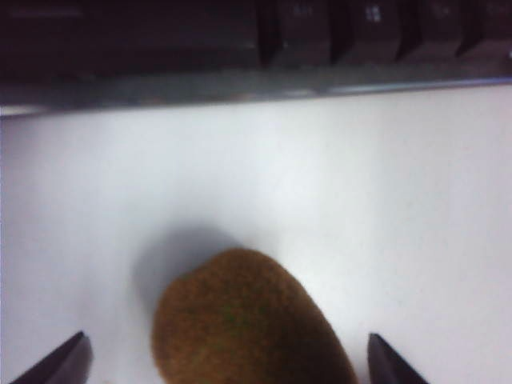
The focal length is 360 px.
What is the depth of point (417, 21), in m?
0.122
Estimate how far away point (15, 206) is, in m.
0.122
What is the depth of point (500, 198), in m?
0.168
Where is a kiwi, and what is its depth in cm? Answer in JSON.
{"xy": [237, 322], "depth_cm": 9.7}
